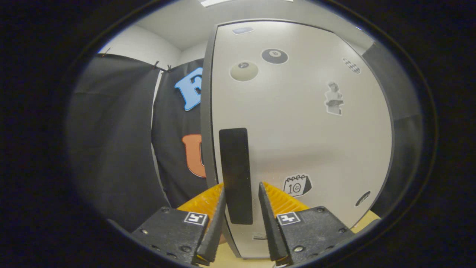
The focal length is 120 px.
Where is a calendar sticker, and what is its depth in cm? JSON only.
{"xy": [296, 185], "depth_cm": 14.7}
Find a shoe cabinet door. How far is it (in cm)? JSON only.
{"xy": [297, 141], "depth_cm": 15.0}
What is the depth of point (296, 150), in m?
0.150
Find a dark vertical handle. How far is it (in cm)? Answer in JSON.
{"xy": [236, 175], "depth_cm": 12.0}
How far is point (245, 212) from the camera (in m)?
0.119
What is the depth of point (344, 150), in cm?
13.3
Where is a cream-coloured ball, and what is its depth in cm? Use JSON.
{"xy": [244, 70], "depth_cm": 16.1}
